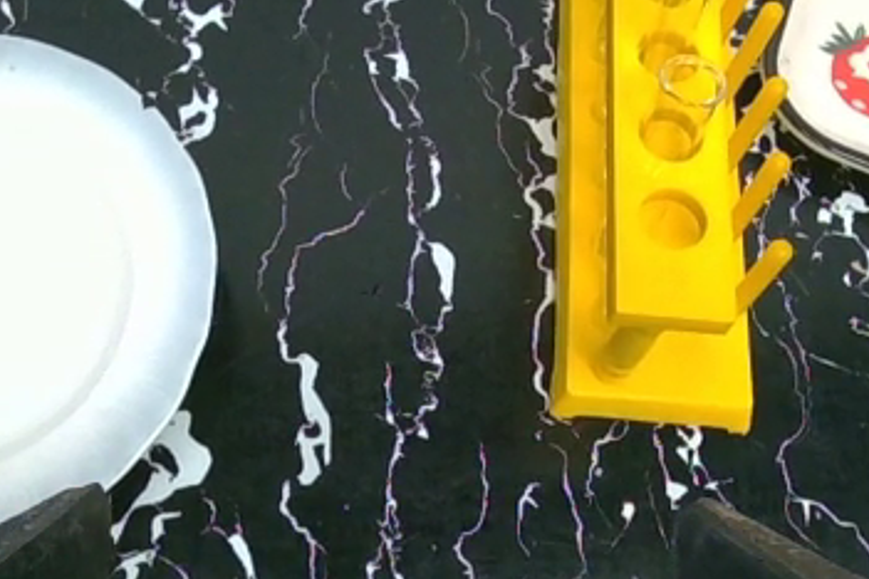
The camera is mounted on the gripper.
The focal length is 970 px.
Input: what sideways direction should the yellow holed rack at (657,288) move in to be centred in the image horizontally?
Output: left
Input: Will the fingertips go beyond the yellow holed rack at (657,288) if the gripper is pushed forward 300mm? Yes or no?
Output: yes
